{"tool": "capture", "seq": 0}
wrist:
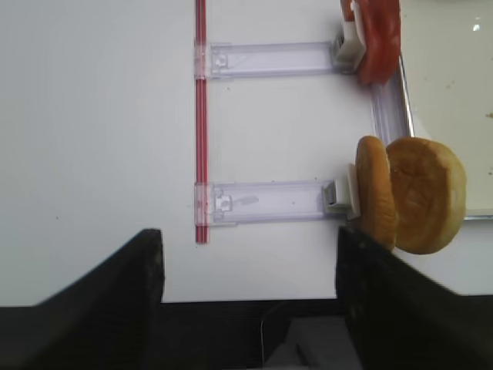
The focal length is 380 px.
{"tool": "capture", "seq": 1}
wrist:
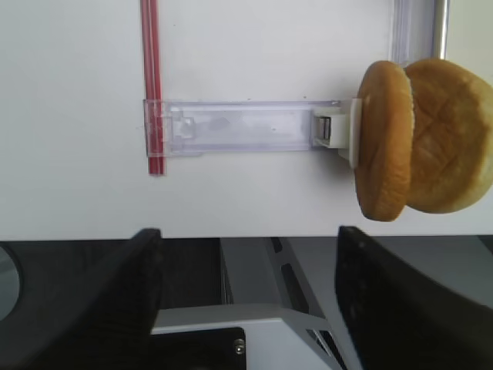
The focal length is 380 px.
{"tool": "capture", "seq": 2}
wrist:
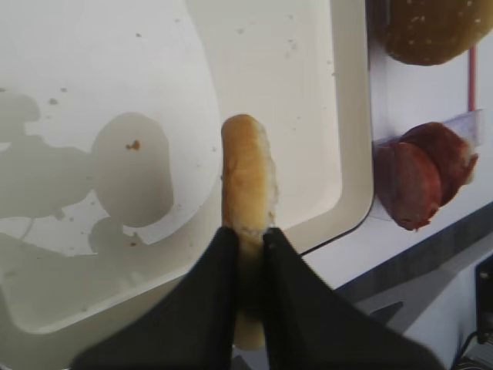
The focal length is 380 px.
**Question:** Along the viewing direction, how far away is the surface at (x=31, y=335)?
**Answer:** 194mm

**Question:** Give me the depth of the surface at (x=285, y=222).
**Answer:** 280mm

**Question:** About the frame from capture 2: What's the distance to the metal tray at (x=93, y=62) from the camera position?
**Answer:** 195mm

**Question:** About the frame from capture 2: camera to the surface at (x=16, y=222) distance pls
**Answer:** 186mm

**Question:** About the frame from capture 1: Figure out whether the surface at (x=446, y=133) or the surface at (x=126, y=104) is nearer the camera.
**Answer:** the surface at (x=446, y=133)

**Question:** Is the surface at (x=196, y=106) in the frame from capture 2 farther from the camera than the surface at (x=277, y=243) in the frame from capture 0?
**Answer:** no

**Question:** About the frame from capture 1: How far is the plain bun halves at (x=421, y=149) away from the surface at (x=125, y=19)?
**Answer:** 200mm

